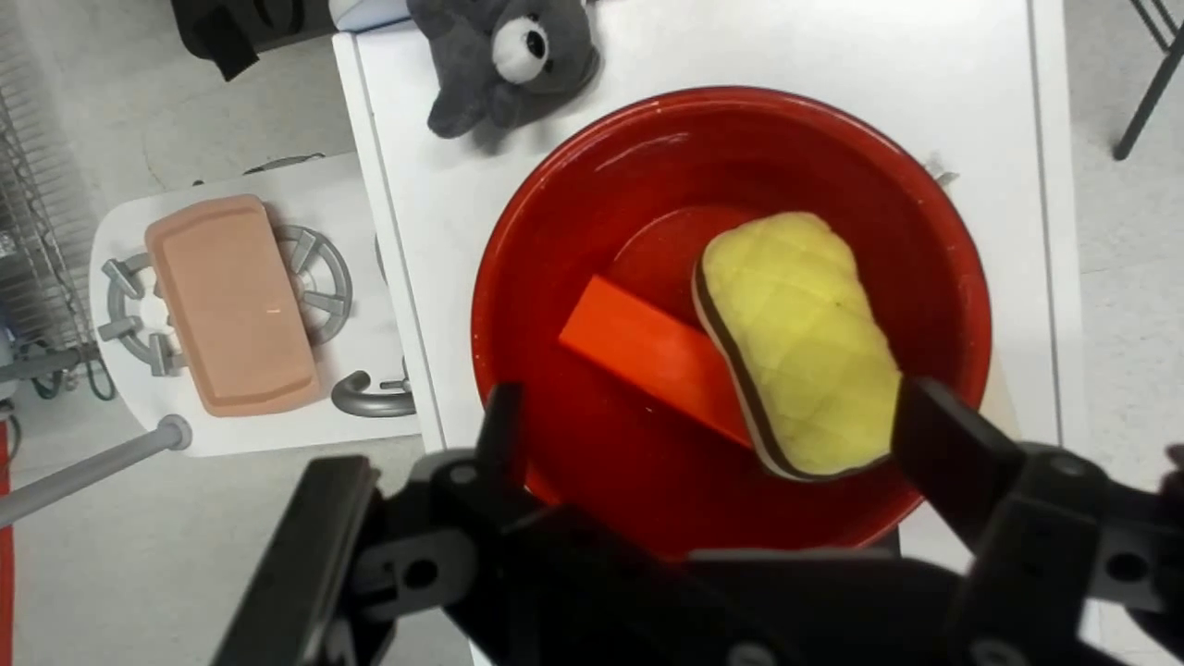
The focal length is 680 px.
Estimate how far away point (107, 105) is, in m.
1.218
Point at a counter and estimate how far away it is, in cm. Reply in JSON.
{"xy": [319, 200], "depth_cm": 70.0}
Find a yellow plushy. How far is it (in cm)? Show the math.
Pixel: (801, 342)
Endpoints: (750, 221), (852, 473)
Apparent size = √((852 − 750)² + (473 − 221)²) = 272 px
Physical size ≈ 8.5 cm
Distance = focal length × physical size / apparent size = 680 × 8.5 / 272 = 21.2 cm
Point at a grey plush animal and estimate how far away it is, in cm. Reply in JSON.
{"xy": [518, 55], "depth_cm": 21.8}
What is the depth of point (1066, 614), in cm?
7.6
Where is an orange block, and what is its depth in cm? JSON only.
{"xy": [639, 346], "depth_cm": 25.0}
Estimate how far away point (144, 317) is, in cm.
75.4
